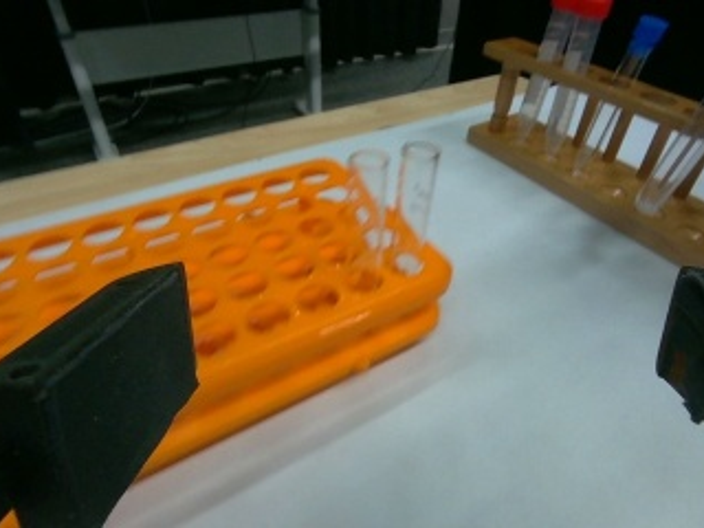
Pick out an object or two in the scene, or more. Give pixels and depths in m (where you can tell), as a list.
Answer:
- orange rack [188,289]
- wooden rack [672,227]: 0.303 m
- blue-capped tube [628,75]: 0.298 m

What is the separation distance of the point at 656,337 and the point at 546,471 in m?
0.112

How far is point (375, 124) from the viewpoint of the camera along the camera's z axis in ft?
1.613

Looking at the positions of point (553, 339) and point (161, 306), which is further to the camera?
point (553, 339)

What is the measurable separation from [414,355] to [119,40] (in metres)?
1.570

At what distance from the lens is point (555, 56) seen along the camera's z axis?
0.335 metres

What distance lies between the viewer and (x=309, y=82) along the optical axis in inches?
70.17

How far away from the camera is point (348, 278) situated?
0.214 meters

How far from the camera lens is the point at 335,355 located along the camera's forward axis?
8.26 inches

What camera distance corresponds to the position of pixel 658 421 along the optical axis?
0.694 ft

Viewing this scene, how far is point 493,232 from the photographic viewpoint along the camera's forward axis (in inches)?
12.62

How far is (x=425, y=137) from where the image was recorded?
427mm

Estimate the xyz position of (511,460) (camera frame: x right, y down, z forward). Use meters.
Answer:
(0.068, 0.083, 0.198)

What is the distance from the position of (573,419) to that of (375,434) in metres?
0.092

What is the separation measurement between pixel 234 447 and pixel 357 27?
7.787 feet

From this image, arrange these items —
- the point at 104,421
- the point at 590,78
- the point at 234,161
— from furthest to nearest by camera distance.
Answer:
1. the point at 234,161
2. the point at 590,78
3. the point at 104,421

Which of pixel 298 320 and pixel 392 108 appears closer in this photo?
pixel 298 320

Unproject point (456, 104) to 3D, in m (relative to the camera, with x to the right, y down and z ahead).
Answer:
(0.119, -0.181, 0.537)
